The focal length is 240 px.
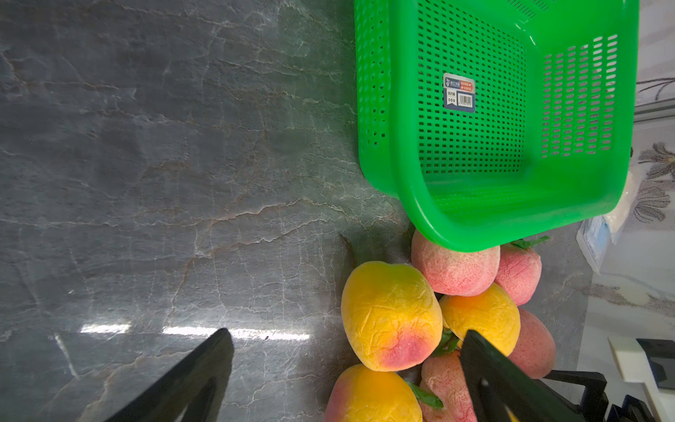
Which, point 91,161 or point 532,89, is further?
point 532,89

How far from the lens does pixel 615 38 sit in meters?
0.282

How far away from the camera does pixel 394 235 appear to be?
0.241 metres

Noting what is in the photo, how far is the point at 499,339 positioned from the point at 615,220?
529mm

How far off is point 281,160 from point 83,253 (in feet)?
0.407

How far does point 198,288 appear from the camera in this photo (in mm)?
158

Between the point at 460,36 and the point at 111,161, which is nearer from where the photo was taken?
the point at 111,161

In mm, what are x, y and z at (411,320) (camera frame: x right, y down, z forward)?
(48, 71, 161)

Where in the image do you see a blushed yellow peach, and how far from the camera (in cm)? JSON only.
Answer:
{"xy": [391, 314], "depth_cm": 16.0}

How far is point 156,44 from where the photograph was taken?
13.9 centimetres

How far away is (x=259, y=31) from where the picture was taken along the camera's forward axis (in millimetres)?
167

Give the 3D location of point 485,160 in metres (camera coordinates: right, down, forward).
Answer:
(0.183, -0.058, 0.302)

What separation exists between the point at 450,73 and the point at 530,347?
32.0 centimetres

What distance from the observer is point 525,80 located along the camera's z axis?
13.42 inches

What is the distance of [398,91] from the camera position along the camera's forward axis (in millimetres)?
118

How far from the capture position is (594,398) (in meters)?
0.287

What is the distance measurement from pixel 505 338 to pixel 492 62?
299 mm

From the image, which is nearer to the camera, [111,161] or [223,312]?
[111,161]
